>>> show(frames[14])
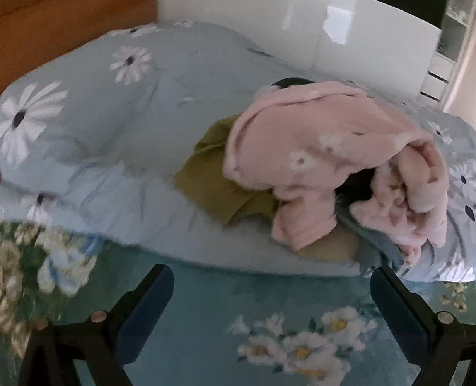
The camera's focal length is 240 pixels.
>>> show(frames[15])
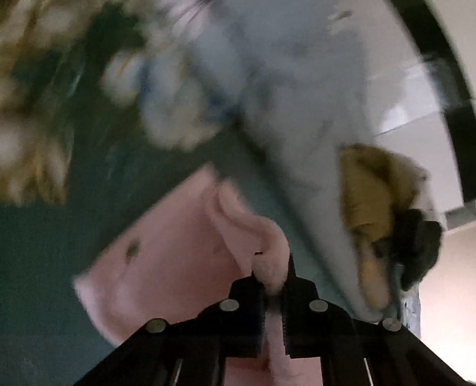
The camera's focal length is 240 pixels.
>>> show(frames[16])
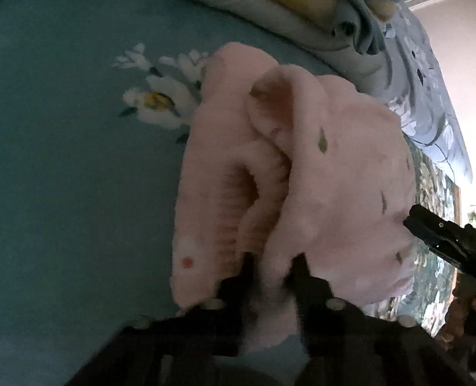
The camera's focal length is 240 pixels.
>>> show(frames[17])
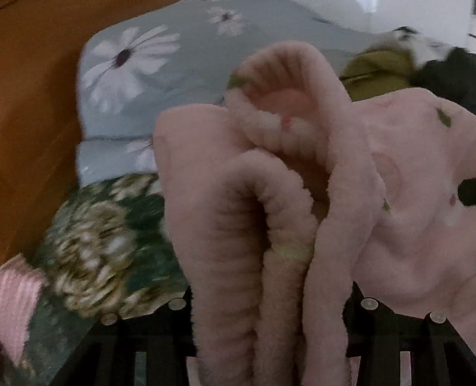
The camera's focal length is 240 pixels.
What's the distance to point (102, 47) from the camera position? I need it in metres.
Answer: 0.389 m
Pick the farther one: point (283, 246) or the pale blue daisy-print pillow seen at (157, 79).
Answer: the pale blue daisy-print pillow seen at (157, 79)
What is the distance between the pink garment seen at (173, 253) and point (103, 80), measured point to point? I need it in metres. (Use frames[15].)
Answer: 0.175 m
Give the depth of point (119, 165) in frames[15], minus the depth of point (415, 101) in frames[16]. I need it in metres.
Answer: -0.195 m
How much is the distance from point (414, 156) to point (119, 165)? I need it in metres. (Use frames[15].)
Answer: 1.725 m
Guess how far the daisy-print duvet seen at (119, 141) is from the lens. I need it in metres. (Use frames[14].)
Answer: 0.512 m
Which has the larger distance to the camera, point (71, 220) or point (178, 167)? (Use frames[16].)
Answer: point (178, 167)
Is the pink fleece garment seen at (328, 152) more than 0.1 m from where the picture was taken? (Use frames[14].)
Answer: yes
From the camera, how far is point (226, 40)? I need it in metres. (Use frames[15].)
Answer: 0.284 m
